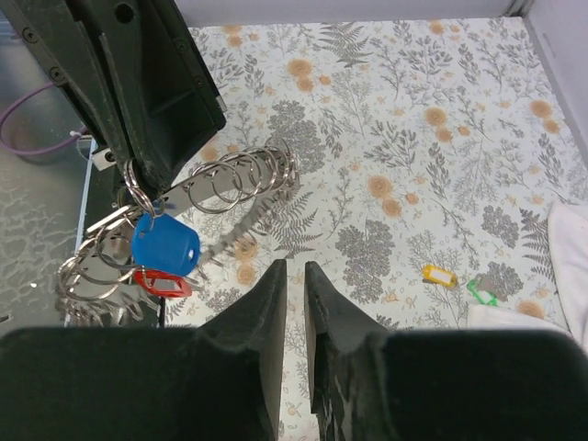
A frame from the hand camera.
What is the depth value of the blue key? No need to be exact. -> around 136 mm
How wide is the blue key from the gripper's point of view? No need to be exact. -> around 28 mm
